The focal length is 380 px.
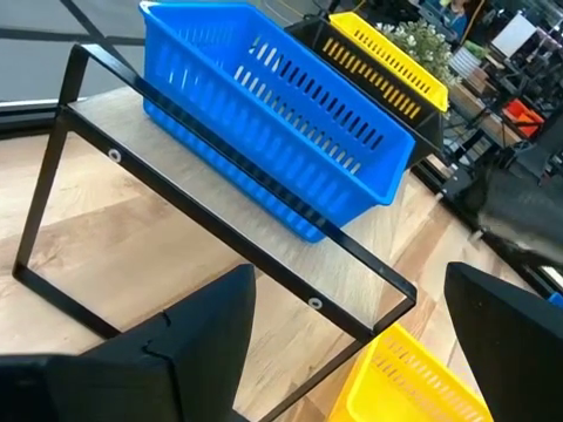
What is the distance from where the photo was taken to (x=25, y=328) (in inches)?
10.20

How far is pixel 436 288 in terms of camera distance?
536 mm

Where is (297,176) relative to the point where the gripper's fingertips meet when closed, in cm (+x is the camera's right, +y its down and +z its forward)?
(-1.1, -3.9, 9.7)

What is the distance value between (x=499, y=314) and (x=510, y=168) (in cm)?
68.3

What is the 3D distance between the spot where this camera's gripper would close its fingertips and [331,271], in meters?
0.11

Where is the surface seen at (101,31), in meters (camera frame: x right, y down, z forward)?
(-0.905, -0.910, 2.002)

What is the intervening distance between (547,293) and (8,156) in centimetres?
86.3

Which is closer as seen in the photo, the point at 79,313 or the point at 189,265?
the point at 79,313

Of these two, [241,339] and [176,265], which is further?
[176,265]

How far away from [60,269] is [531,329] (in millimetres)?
311

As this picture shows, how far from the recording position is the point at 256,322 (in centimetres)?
34.7

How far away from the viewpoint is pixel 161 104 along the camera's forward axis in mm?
184

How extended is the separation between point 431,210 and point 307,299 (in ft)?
1.87

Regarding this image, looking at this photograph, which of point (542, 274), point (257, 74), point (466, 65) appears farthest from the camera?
point (466, 65)

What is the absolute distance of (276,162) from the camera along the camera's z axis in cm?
20.7

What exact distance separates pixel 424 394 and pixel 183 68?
0.35 metres

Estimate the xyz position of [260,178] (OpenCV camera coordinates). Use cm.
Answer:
(-0.9, -1.5, 18.5)

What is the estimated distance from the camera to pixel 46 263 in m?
0.29

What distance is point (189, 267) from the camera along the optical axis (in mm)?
352

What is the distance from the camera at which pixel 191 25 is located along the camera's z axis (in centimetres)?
24.4

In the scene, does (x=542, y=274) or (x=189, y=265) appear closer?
(x=189, y=265)

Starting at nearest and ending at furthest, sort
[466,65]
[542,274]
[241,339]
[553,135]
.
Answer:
[241,339]
[553,135]
[542,274]
[466,65]

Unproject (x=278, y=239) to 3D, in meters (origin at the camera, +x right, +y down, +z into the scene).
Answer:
(-0.001, 0.016, 0.212)

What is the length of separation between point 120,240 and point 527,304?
1.055ft

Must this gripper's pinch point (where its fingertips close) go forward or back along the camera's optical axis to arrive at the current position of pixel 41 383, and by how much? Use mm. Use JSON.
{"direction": "back", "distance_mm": 70}

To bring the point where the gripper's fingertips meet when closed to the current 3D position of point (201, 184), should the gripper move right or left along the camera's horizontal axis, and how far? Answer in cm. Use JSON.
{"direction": "left", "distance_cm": 6.3}

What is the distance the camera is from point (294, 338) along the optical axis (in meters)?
0.36
